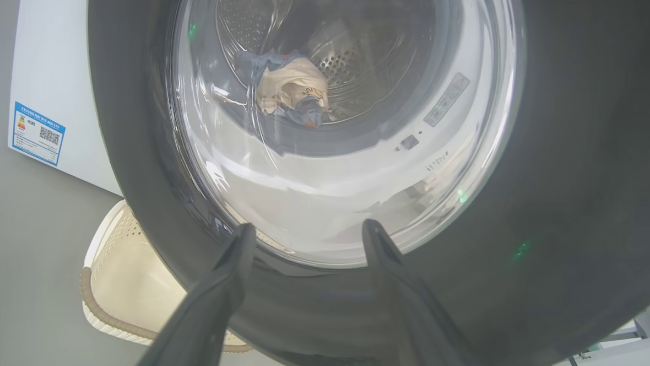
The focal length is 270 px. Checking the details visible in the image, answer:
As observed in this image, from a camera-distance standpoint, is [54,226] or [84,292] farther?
[54,226]

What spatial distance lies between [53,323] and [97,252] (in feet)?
0.505

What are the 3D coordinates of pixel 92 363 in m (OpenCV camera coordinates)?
(-0.341, 0.265, 0.350)

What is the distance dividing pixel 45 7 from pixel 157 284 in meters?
0.439

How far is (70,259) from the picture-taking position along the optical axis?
404mm

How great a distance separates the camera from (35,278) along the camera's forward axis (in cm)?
35.8

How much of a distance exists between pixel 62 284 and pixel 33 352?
0.099 m

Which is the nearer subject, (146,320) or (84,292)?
(84,292)

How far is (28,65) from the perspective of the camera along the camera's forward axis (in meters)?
0.321

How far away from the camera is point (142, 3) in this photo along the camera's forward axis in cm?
26.0

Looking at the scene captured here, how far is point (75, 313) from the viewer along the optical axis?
369 mm

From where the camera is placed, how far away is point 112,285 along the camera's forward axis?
1.408ft

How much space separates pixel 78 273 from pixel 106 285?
0.149ft

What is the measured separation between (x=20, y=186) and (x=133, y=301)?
26.7cm

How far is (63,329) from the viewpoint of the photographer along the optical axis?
0.348 m

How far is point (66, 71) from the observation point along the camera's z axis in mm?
331

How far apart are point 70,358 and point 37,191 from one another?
0.919 feet

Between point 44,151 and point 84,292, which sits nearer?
point 84,292

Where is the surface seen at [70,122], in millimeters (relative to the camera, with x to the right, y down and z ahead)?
(-381, -92, 381)

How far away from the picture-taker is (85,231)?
441mm

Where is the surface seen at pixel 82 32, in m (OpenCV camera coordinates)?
(-0.286, -0.178, 0.303)
